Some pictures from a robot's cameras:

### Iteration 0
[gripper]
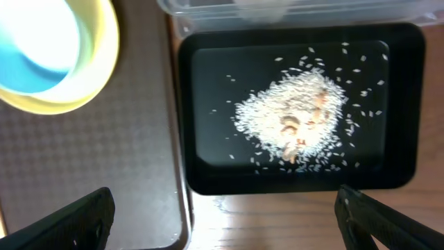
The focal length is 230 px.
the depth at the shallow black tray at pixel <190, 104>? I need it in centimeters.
29.2


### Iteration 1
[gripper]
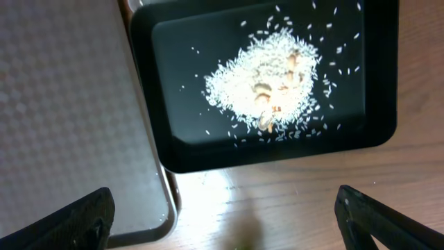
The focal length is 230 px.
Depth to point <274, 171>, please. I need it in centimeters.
31.0

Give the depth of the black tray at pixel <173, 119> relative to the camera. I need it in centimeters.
29.3

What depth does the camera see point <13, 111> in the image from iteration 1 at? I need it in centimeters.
29.4

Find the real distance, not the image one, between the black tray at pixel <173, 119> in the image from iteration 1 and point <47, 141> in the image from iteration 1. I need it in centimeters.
17.7

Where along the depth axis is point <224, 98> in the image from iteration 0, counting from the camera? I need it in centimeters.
29.3

